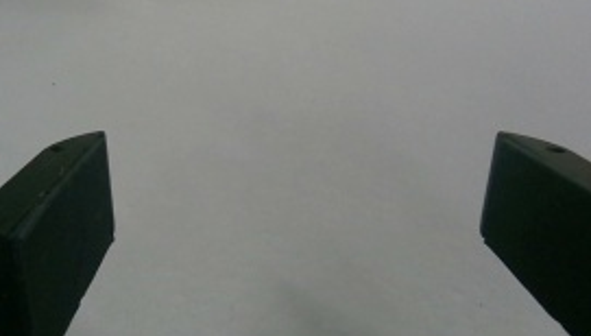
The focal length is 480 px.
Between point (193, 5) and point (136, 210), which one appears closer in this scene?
point (136, 210)

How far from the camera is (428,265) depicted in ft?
0.538

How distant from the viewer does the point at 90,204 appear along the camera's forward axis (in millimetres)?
86

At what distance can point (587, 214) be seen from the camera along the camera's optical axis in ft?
0.259

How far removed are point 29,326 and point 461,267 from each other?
0.136 m

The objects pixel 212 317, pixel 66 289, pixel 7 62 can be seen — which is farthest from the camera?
pixel 7 62

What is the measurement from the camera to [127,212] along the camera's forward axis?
16.9cm

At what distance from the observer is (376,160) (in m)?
0.187

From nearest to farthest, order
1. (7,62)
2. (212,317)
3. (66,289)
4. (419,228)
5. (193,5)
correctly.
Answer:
(66,289)
(212,317)
(419,228)
(7,62)
(193,5)

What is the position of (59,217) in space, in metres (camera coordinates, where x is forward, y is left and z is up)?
(0.073, 0.038, -0.008)

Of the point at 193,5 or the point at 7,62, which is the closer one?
the point at 7,62

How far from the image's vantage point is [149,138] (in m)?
0.188

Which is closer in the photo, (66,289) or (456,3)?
(66,289)

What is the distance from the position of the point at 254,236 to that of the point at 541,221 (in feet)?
0.322

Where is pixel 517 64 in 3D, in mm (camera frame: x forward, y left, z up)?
(221, -100, 47)

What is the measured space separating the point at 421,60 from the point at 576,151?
72 millimetres

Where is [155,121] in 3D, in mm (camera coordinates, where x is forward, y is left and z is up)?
(194, 59, 20)

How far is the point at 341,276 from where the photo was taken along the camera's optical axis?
16.0cm

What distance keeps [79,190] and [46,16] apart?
0.639ft

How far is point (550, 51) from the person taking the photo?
22.7cm

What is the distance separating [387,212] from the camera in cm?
17.4

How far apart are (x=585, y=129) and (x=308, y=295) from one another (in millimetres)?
134
